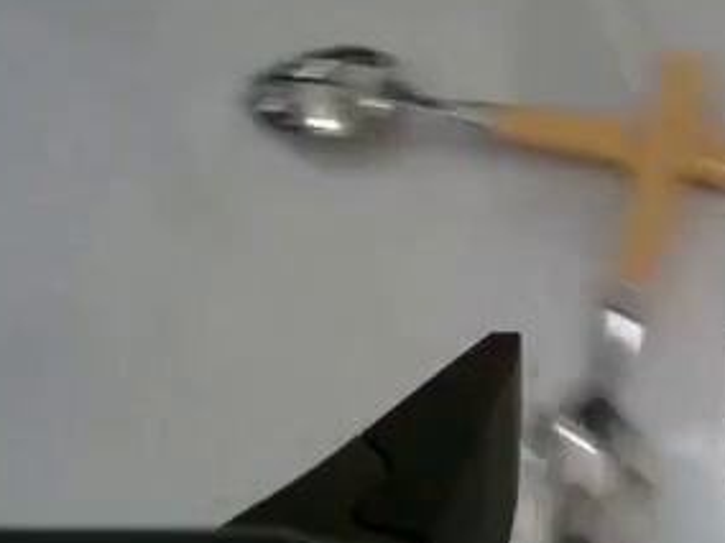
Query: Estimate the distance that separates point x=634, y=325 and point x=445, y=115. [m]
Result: about 0.103 m
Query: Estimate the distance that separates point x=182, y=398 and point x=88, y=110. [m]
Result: about 0.125 m
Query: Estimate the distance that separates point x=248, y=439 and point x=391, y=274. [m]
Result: about 0.069 m
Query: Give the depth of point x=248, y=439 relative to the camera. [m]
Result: about 0.275 m
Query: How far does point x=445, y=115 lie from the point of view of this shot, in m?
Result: about 0.303 m
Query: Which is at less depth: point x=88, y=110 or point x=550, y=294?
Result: point x=550, y=294
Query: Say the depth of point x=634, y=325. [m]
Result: about 0.263 m
